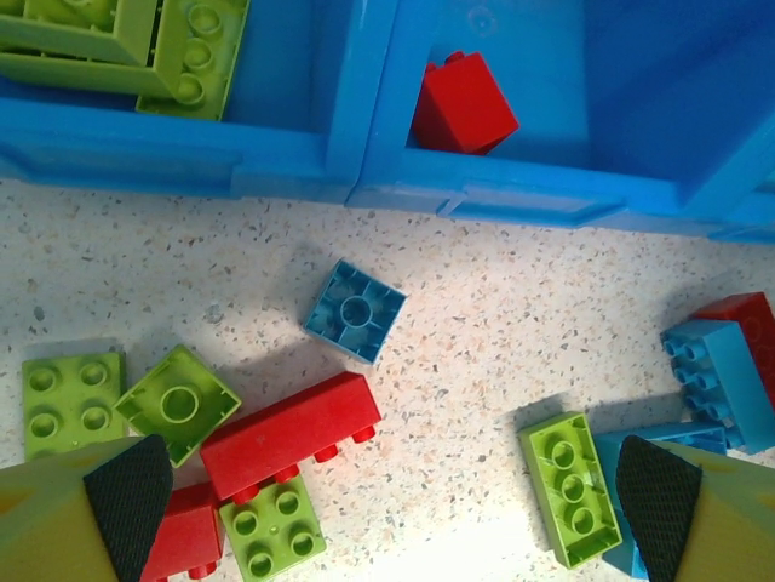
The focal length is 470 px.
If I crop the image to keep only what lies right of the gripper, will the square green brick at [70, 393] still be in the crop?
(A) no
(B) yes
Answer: A
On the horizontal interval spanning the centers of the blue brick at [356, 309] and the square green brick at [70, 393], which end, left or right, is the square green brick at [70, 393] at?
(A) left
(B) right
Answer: A
